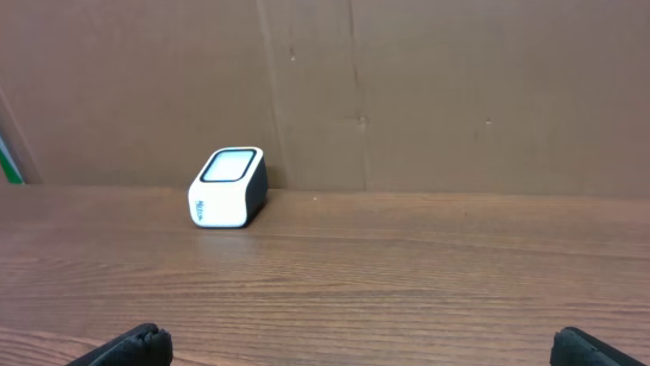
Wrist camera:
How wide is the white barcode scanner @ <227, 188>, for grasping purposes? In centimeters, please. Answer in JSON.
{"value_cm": 11.1}
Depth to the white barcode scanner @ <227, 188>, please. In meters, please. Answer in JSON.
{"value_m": 0.550}
